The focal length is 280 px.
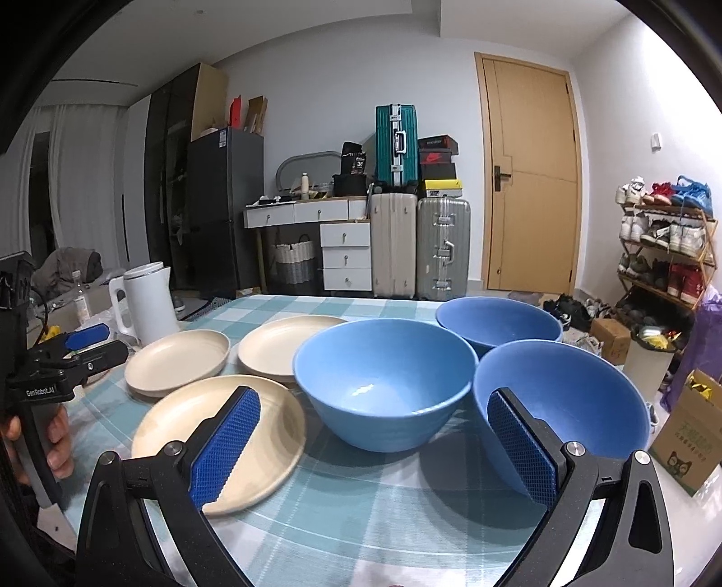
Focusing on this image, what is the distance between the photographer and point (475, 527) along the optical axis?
17.1 centimetres

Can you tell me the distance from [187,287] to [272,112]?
2185 millimetres

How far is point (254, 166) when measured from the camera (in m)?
2.31

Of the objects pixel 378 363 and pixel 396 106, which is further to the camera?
pixel 396 106

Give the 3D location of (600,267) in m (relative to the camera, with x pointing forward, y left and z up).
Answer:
(1.946, -2.155, 0.424)

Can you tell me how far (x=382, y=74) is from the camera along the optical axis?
1.99 meters

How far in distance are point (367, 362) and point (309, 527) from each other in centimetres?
22.1

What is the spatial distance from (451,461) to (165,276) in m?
0.89

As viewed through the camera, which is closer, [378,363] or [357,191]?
[378,363]

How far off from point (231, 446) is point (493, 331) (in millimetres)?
442

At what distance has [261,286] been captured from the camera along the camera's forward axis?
99.32 inches

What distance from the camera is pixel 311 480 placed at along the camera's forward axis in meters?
0.23

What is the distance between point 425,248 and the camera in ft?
6.53

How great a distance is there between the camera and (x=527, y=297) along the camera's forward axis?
236.2 centimetres

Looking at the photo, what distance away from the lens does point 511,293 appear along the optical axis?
246.5 centimetres

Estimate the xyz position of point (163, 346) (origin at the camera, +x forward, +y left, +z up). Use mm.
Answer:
(444, 436, -72)

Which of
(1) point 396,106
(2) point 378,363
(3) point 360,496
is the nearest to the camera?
(3) point 360,496
